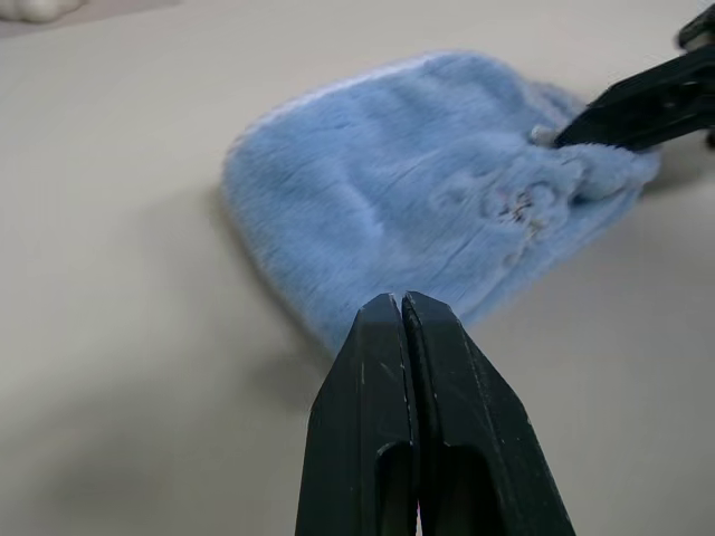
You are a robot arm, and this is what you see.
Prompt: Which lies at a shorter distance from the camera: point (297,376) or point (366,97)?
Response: point (297,376)

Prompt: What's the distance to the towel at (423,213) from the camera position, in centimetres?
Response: approximately 15.5 centimetres

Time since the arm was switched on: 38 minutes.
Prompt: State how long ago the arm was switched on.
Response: The arm was switched on 38 minutes ago.

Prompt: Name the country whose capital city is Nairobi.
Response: Kenya

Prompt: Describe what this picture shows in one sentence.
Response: A fuzzy blue cloth lies on a pale surface, with one black gripper in the foreground and another at the right touching the cloth.

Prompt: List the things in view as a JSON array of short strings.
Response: ["blue cloth", "black gripper in the foreground", "second black gripper", "pale tabletop", "white object at the top left edge"]

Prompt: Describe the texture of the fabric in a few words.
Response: Soft, fuzzy and plush

